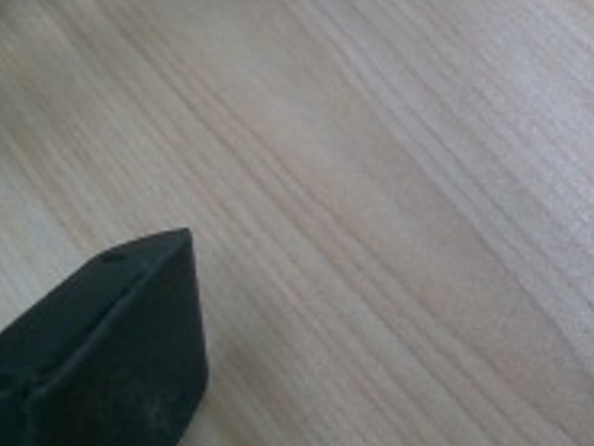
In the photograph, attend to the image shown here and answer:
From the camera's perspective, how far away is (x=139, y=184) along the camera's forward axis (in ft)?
0.39

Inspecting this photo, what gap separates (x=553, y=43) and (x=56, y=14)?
9.1cm

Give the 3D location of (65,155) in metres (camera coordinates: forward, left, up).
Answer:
(0.124, 0.037, 0.011)

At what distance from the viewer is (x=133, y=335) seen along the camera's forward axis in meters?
0.08

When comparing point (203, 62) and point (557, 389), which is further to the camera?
point (203, 62)

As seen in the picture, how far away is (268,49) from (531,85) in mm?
47

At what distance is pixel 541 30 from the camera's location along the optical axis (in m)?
0.12

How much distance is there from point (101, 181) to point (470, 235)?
0.06 m

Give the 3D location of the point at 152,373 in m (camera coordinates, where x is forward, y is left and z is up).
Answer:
(0.080, 0.015, -0.016)

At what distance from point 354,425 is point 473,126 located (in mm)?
51

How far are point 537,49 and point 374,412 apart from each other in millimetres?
68

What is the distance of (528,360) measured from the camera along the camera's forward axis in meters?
0.10

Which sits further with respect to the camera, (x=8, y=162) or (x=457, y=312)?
(x=8, y=162)

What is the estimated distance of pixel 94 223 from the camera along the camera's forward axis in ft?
0.39

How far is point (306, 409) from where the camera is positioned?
0.10m

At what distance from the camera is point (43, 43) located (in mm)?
136

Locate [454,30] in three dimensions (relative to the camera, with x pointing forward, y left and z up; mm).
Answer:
(122, -28, 35)

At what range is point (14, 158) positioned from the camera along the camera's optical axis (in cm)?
12.5

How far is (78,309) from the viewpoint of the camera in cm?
7.5

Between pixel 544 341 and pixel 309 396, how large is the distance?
0.112ft

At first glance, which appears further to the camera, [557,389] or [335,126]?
[335,126]
